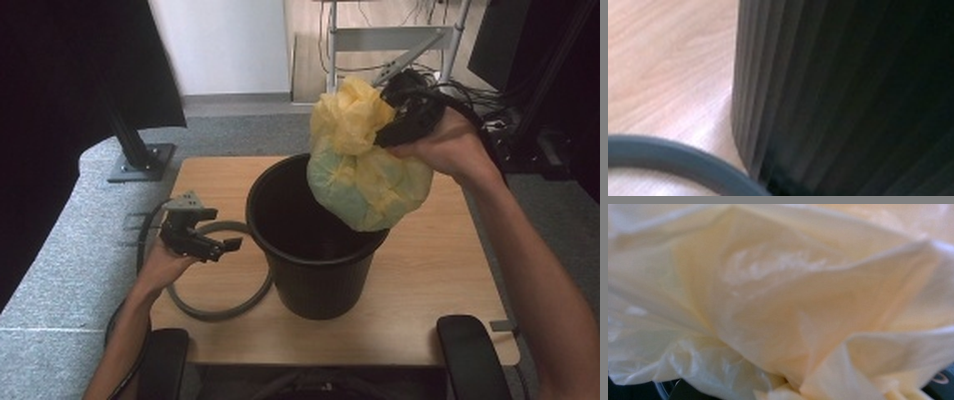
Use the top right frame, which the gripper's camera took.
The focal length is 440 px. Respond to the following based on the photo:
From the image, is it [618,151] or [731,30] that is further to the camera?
[731,30]

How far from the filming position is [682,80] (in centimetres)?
33.1

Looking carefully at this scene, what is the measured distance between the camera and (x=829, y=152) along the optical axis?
210mm

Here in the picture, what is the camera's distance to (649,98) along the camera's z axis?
1.033 ft

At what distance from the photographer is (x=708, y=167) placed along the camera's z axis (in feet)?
0.901

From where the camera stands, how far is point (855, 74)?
0.170 metres

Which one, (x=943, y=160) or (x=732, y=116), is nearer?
(x=943, y=160)

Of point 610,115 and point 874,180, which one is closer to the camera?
point 874,180

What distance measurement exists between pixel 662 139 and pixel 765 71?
0.099 m

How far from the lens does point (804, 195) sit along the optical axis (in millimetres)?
248

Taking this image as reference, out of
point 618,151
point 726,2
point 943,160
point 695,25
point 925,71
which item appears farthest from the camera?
point 726,2

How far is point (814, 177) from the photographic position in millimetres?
229

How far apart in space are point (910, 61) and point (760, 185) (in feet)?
0.486

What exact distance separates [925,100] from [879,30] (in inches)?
1.25

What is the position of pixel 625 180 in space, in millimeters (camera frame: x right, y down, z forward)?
(-102, 54, 273)

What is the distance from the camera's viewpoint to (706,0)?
389 mm

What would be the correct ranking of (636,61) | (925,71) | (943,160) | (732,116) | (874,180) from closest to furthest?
(925,71) < (943,160) < (874,180) < (732,116) < (636,61)

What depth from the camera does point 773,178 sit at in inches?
10.32

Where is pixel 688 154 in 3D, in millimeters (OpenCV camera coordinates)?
(-59, 37, 273)

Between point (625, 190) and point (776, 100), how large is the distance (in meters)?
0.125

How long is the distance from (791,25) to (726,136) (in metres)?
0.148

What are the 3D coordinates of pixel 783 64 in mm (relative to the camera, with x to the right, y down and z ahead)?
(0, -15, 198)

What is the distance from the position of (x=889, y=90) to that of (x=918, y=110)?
0.013 meters
